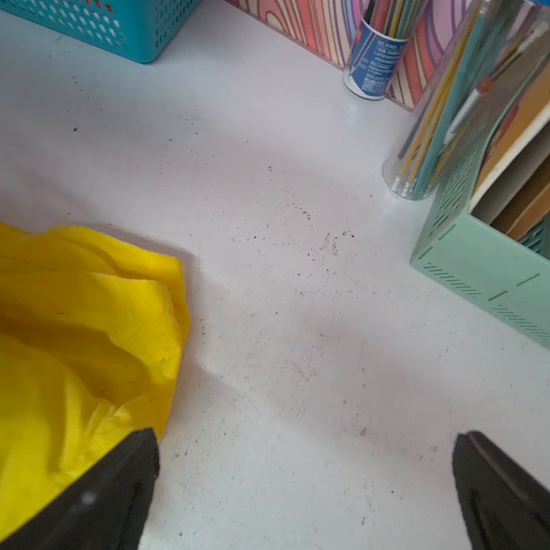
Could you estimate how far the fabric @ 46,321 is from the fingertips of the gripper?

I'd put it at 0.223 m.

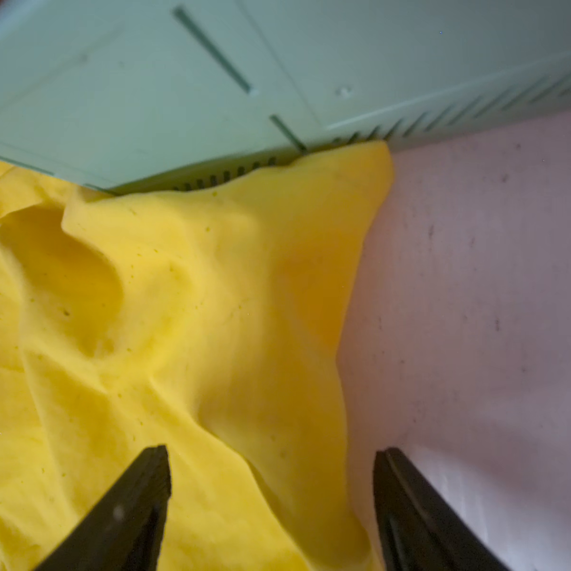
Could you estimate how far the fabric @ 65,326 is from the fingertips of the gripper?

I'd put it at 0.107 m.

